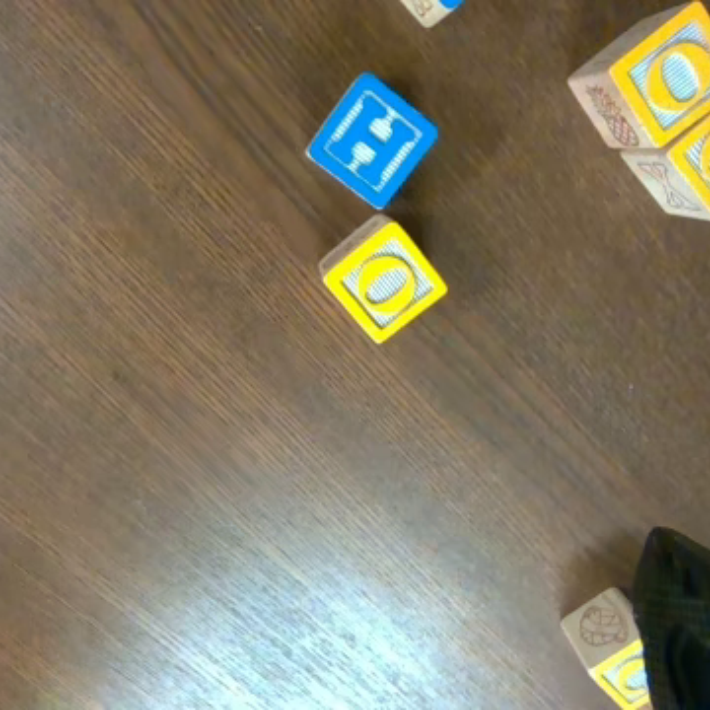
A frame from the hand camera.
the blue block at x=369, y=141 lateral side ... Right
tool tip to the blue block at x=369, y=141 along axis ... 5.3 inches
